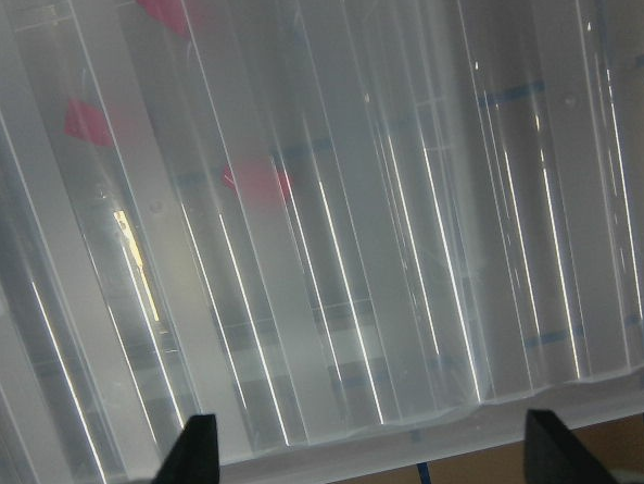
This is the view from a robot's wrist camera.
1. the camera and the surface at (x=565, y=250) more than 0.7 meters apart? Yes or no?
No.
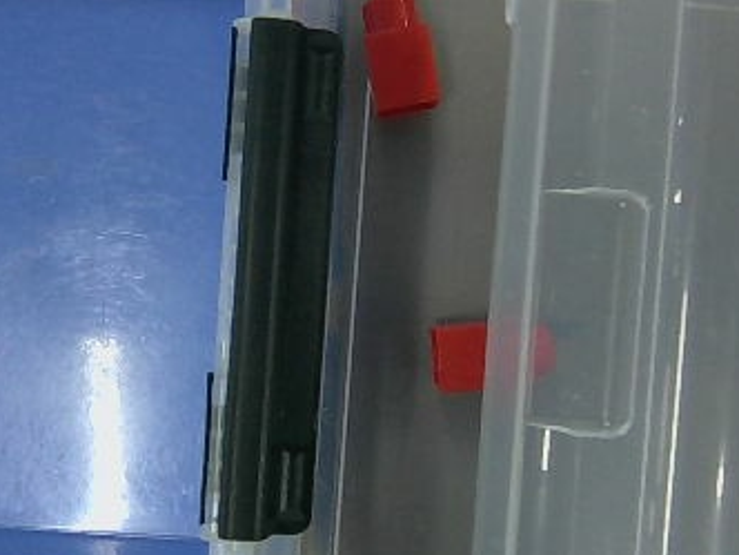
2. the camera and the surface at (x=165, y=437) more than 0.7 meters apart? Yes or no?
No.
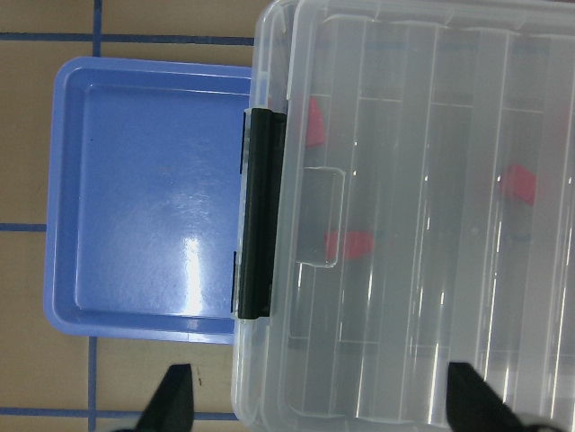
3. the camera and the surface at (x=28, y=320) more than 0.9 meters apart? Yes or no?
No.
